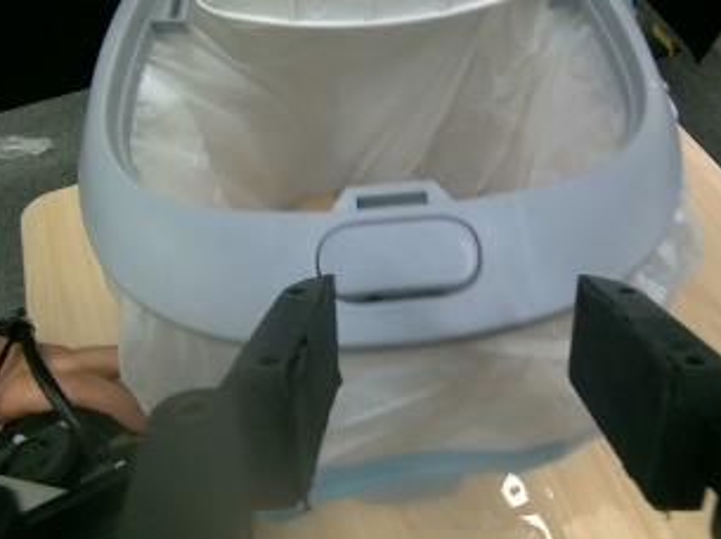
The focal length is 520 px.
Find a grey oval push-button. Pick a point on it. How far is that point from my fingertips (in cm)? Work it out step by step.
Where the fingertips would meet: at (451, 312), depth ≈ 11.2 cm
Grey oval push-button: at (391, 258), depth ≈ 13.1 cm
Forward = object depth - fingertip depth = 13.1 - 11.2 = 1.9 cm
Right of the fingertips ≈ -1.4 cm
Down from the fingertips ≈ -1.3 cm
Distance = √(forward² + right² + down²) = √(1.9² + (-1.4)² + (-1.3)²) = 2.7 cm
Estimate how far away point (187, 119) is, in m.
0.20
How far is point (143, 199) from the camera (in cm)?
14.0
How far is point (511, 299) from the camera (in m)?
0.13
